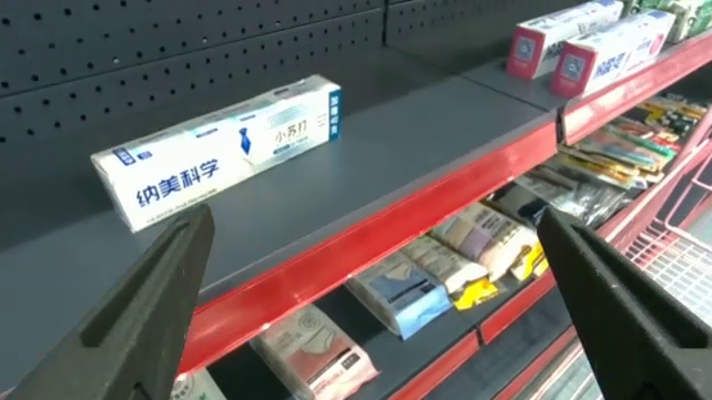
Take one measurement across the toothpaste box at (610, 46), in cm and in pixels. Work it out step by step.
Actual span ≈ 5.7 cm
Opposite edges: (603, 27), (621, 74)
Apparent span = sqrt((621 - 603)^2 + (74 - 27)^2) = 50 px
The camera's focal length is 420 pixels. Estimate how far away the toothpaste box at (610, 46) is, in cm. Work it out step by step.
Depth = focal length * actual span / apparent span = 420 * 5.7 / 50 = 47.9 cm
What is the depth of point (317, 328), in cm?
67.3
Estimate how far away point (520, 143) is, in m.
0.413
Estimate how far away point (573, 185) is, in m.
0.907
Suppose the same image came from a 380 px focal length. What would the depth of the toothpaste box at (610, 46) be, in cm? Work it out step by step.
Depth = focal length * actual span / apparent span = 380 * 5.7 / 50 = 43.3 cm
